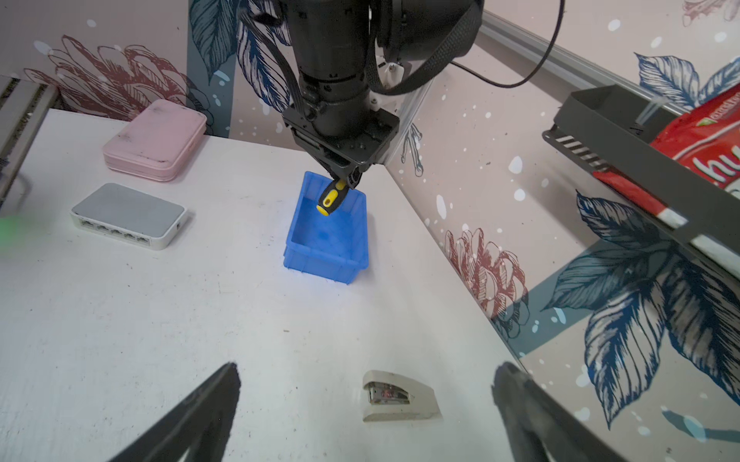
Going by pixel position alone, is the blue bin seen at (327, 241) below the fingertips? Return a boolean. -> false
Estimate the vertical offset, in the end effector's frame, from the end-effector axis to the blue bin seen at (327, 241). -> down by 0.150 m
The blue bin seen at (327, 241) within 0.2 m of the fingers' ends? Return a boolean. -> false
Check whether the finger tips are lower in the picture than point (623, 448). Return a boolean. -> false
